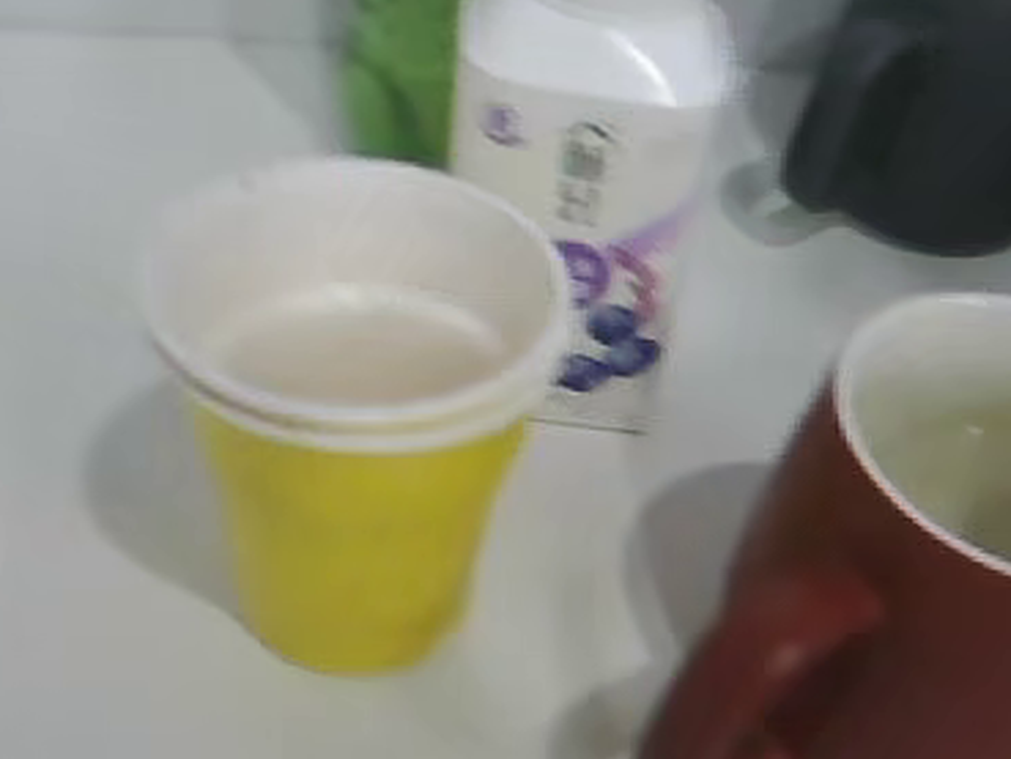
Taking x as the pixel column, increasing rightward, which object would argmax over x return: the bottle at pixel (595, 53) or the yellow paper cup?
The bottle

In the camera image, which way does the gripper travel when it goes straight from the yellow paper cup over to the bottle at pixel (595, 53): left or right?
Right

